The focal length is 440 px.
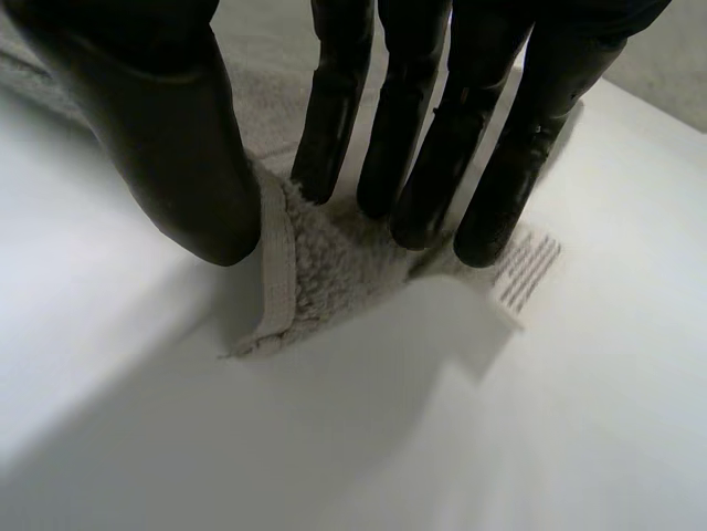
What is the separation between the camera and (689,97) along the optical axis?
0.522 metres

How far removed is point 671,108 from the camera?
0.535 metres

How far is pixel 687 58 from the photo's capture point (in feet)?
1.656

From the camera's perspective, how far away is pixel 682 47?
0.502 metres

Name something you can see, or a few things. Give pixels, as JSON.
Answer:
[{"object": "white care label", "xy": [525, 271]}]

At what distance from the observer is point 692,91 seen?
1.699 feet

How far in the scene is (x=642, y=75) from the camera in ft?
1.751

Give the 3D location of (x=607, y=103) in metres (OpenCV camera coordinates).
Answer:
(0.297, -0.183, 0.498)

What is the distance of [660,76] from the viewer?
526 millimetres

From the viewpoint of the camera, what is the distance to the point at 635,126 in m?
0.479
